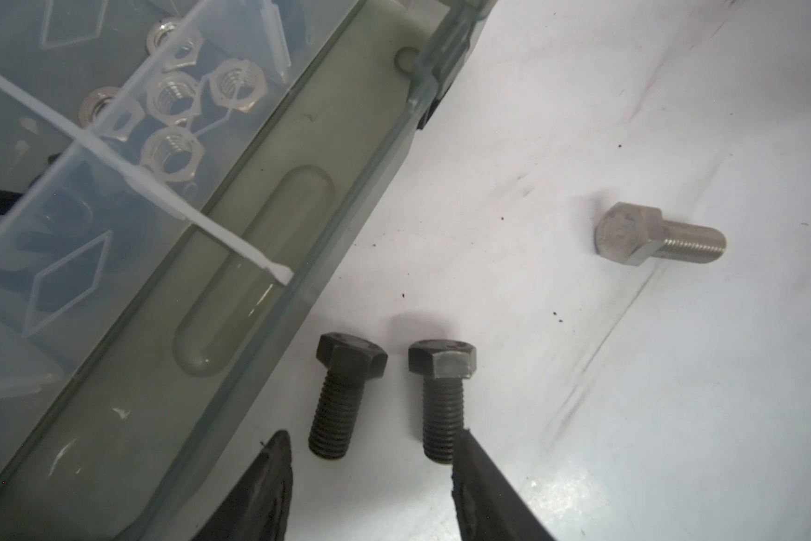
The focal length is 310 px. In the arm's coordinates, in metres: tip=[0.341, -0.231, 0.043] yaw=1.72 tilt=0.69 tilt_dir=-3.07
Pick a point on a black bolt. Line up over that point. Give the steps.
Black bolt: at (355, 359)
Where the gripper would land: (366, 423)
Offset right in the picture ≈ -0.004 m
Offset up in the picture ≈ 0.025 m
Picture right, in the arm's axes = (cos(yaw), sin(yaw)) = (cos(1.72), sin(1.72)) = (-0.149, 0.989)
Picture up, in the arm's axes = (-sin(yaw), cos(yaw)) = (-0.989, -0.149)
Move = offset right × picture right + offset up × picture up = -0.004 × (-0.149, 0.989) + 0.025 × (-0.989, -0.149) = (-0.024, -0.008) m
Goal = tip + move = (0.341, -0.231) + (-0.024, -0.008) = (0.317, -0.239) m
Length of the move = √((-0.024)² + (-0.008)²) = 0.025 m
Lined up already (within 0.02 m)? 0.025 ≥ 0.02, so no
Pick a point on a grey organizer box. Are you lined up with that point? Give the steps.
Grey organizer box: at (113, 332)
Where the gripper would land: (366, 423)
Offset right in the picture ≈ -0.102 m
Offset up in the picture ≈ 0.035 m
Picture right, in the arm's axes = (cos(yaw), sin(yaw)) = (cos(1.72), sin(1.72)) = (-0.149, 0.989)
Picture up, in the arm's axes = (-sin(yaw), cos(yaw)) = (-0.989, -0.149)
Move = offset right × picture right + offset up × picture up = -0.102 × (-0.149, 0.989) + 0.035 × (-0.989, -0.149) = (-0.019, -0.106) m
Goal = tip + move = (0.341, -0.231) + (-0.019, -0.106) = (0.322, -0.337) m
Length of the move = √((-0.019)² + (-0.106)²) = 0.108 m
Lined up (within 0.02 m)? 0.108 ≥ 0.02, so no
